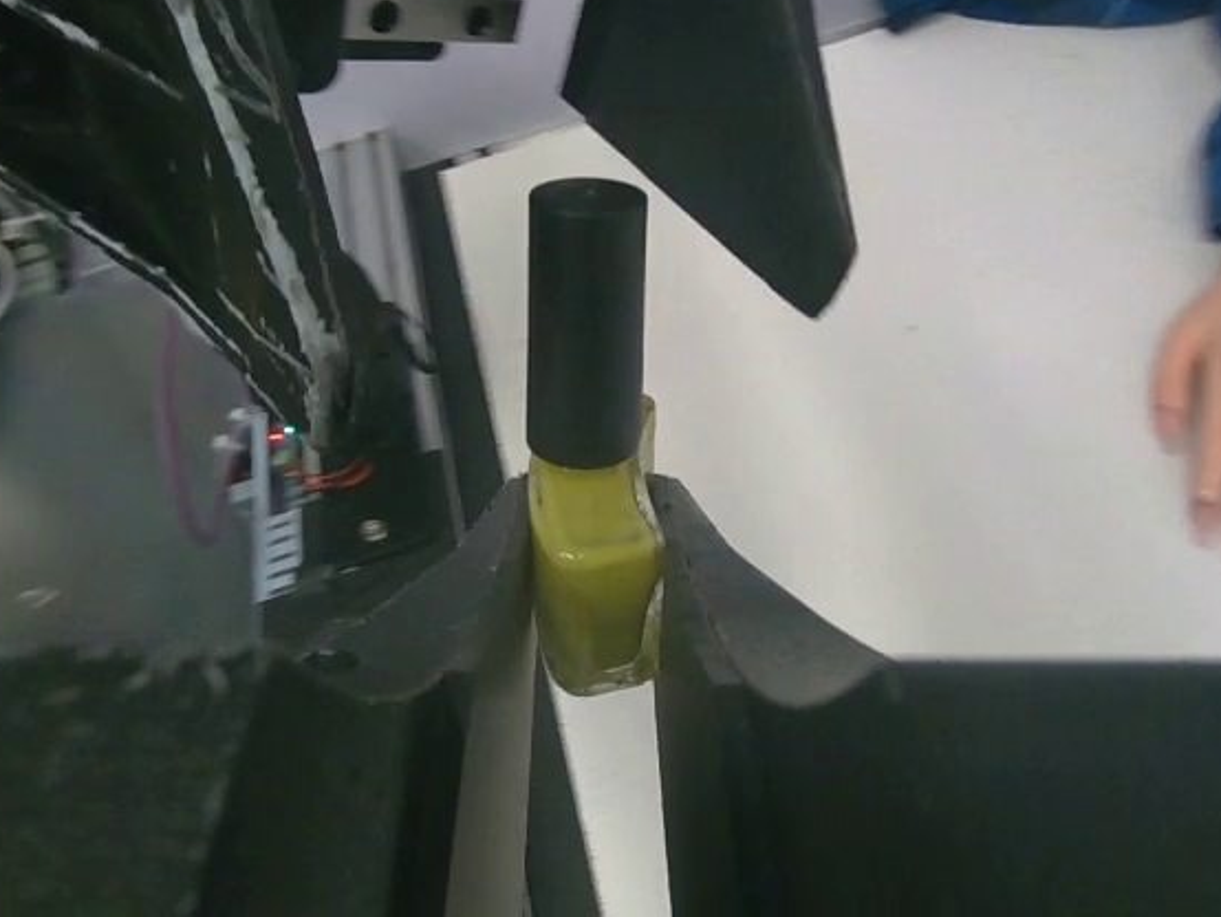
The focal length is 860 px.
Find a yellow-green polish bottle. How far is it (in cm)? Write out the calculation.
Pixel: (593, 574)
Edges: (578, 178), (604, 691)
Span in the image = √((604 - 578)² + (691 - 178)²) = 514 px
True span ≈ 7.0 cm
Depth = focal length · true span / span in the image = 860 · 7.0 / 514 = 11.7 cm
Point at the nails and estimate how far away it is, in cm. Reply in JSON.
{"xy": [1206, 508], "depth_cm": 43.6}
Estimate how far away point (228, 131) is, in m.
0.101
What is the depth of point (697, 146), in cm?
15.0
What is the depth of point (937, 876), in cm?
3.2
